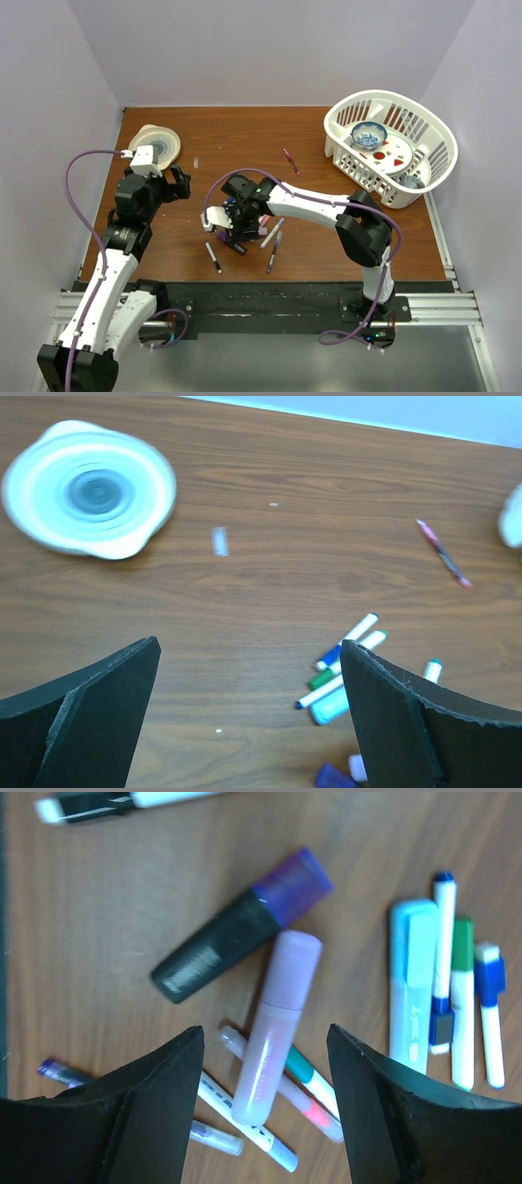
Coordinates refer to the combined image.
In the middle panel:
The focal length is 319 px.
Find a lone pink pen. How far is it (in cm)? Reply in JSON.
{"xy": [443, 553], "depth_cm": 49.0}
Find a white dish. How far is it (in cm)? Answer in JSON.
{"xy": [88, 488], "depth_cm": 39.8}
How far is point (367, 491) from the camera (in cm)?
51.4
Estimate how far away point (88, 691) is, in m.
0.089
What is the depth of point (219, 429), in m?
0.504
